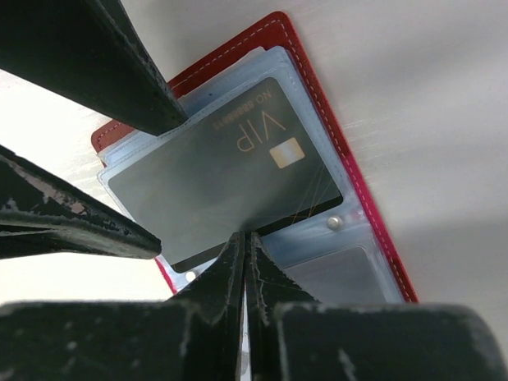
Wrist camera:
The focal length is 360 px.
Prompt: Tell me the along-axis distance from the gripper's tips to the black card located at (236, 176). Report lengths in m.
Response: 0.015

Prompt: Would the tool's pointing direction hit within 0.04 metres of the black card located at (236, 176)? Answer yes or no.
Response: yes

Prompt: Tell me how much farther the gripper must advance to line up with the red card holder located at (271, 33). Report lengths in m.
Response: 0.048

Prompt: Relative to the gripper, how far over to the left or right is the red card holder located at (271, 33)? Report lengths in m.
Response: right by 0.010

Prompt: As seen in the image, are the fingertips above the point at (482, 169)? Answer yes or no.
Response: no

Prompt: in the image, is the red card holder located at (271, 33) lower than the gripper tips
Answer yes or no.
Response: no

